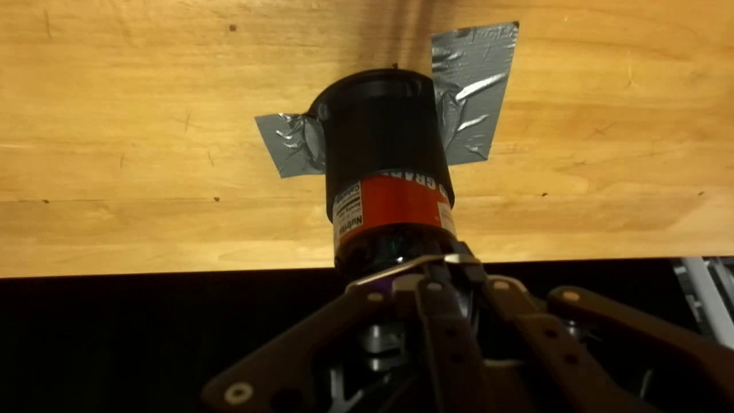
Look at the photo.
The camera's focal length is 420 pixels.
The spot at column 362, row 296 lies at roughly 5 inches from the camera.
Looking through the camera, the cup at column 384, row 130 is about 10 inches away.
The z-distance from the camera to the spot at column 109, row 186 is 13 inches.
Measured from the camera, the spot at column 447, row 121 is 11 inches away.
